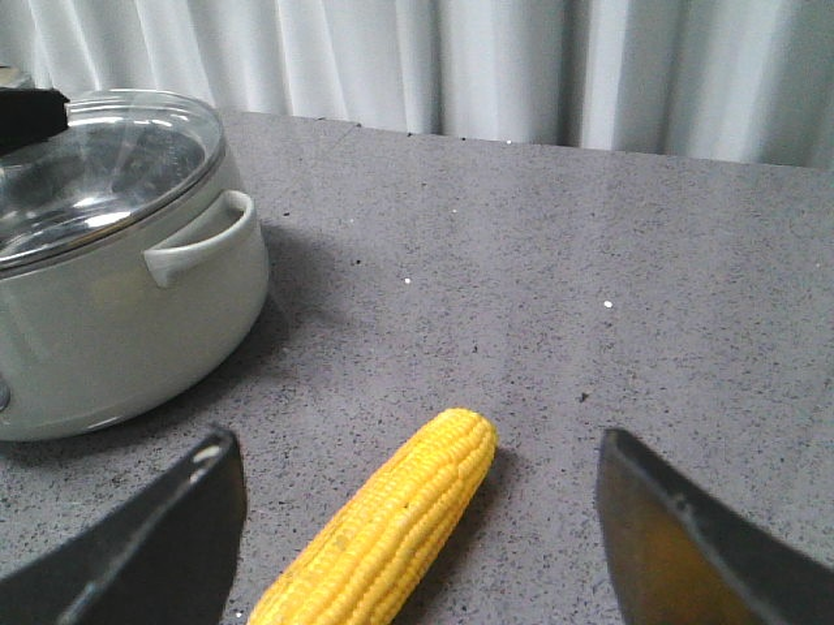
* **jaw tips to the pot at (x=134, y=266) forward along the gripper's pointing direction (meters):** 0.233
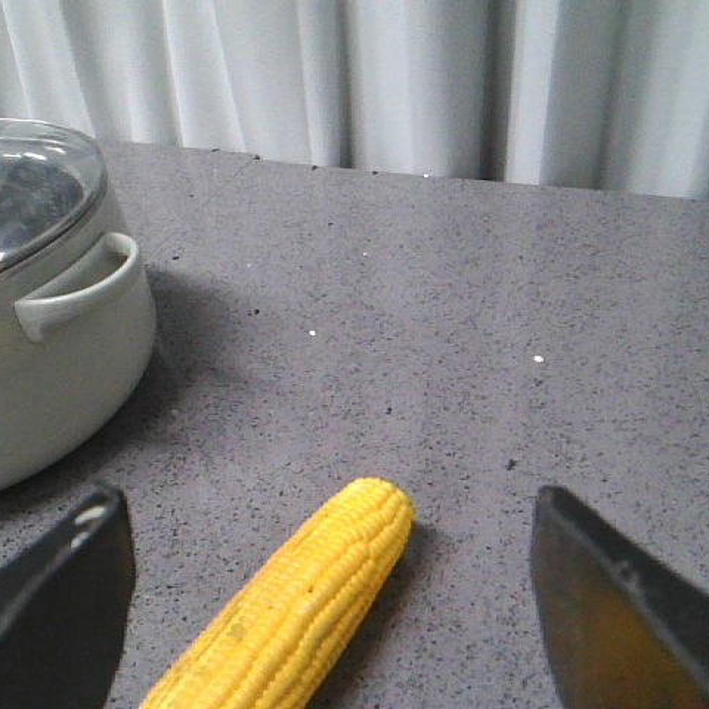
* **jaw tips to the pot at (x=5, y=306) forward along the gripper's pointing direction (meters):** 0.233
